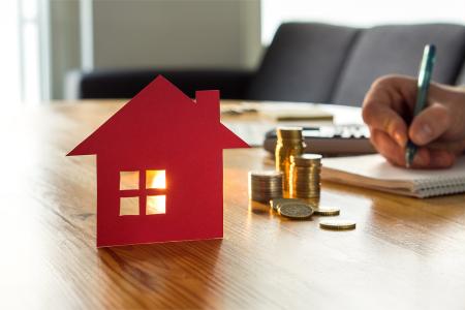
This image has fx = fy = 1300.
Lengthwise, the pen at <421, 95> comes in at around 0.12 meters.
The real width of the pen at <421, 95> is roughly 0.01 meters.
The depth of the pen at <421, 95> is 1.31 meters.
